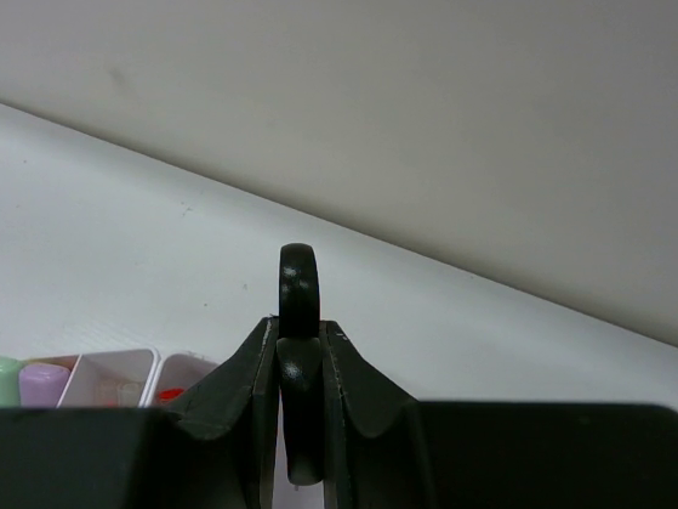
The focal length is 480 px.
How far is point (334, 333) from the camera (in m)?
0.128
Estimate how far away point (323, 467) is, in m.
0.113
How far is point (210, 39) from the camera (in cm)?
33.9
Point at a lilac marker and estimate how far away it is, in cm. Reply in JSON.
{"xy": [41, 380], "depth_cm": 22.5}
